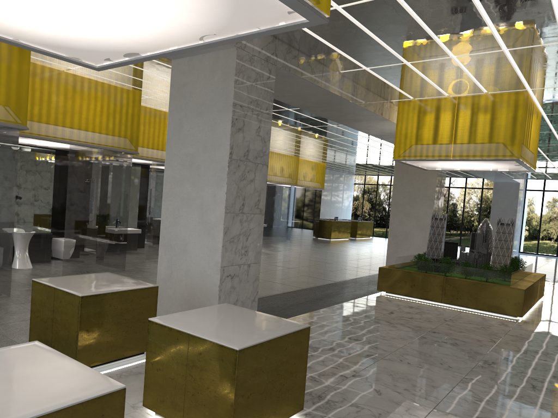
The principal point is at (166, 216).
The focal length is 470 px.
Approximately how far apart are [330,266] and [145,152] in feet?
31.5

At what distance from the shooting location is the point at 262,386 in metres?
4.97

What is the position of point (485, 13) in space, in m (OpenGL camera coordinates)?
(5.24, 3.31, -7.62)

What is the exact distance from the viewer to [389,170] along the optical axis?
38.2m

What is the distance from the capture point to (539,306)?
14.3 metres

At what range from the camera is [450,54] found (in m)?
9.67

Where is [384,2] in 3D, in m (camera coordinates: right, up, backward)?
(3.48, 3.38, -7.37)

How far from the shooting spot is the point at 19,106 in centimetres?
1039

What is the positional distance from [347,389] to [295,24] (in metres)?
5.19

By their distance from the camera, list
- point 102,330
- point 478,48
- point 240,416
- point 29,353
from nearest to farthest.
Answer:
point 29,353
point 240,416
point 102,330
point 478,48

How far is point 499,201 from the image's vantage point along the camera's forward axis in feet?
116

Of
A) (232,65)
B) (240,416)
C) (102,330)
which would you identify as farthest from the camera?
(232,65)

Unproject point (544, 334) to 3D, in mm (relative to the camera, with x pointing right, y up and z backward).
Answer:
(8758, -2761, -10784)

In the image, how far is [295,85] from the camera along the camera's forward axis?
35.3 ft

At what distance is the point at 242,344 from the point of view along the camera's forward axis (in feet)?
15.6

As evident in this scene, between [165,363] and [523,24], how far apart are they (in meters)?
8.16

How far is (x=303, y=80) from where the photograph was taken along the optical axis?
10336 millimetres

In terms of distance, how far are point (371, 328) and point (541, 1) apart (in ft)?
21.9

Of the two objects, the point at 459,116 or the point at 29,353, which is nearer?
the point at 29,353

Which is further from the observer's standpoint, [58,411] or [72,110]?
[72,110]

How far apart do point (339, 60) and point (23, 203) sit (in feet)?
33.0

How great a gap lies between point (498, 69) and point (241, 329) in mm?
9377

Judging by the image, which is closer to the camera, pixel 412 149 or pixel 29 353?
pixel 29 353
